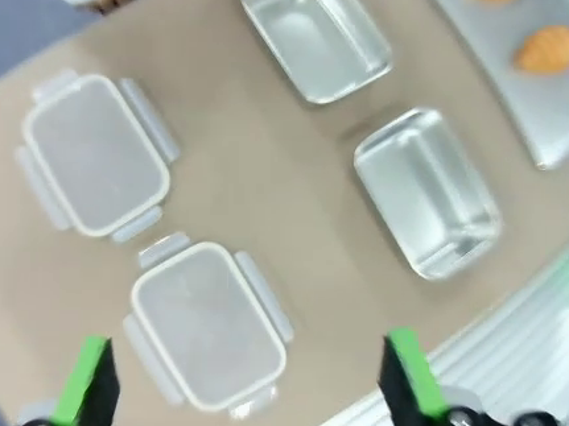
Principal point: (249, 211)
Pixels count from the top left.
(1) If the camera's axes are x right, y up, z forward, what are the coordinates of the lid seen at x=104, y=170 relative to the camera, in millimeters?
Solution: (-174, 49, 558)
